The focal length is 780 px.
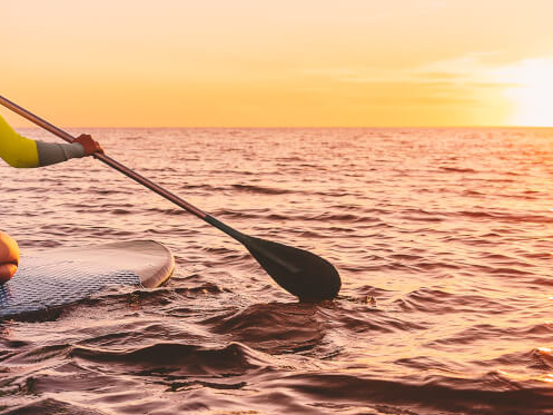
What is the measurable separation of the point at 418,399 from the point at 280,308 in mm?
2113

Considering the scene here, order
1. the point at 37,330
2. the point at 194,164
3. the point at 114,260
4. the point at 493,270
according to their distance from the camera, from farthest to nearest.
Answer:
the point at 194,164 → the point at 493,270 → the point at 114,260 → the point at 37,330

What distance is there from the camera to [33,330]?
4964 millimetres

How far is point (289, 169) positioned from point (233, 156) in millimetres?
12719

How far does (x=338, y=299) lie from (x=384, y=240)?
12.5ft

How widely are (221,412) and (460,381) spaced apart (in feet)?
4.51

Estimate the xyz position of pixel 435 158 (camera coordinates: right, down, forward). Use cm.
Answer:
(719, -240, 3870)

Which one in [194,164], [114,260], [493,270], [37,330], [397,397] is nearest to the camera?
[397,397]

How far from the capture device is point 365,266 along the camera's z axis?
8293 millimetres

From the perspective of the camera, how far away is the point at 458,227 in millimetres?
11919

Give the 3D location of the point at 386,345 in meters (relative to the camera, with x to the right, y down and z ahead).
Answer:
(0.64, 0.83, 5.13)

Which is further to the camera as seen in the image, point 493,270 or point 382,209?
point 382,209

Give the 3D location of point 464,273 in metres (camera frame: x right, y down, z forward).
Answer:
(1.73, 0.60, 8.07)

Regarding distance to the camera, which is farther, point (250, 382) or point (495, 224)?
point (495, 224)

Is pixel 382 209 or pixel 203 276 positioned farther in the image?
pixel 382 209

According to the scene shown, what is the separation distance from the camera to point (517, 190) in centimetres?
1967

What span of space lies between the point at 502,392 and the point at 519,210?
10.9 metres

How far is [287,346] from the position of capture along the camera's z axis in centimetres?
503

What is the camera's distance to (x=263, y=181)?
21.0 m

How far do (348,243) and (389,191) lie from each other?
27.8 ft

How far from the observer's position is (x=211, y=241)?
996 cm

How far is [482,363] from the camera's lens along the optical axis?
4.79 metres

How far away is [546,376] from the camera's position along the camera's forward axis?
4.59 metres
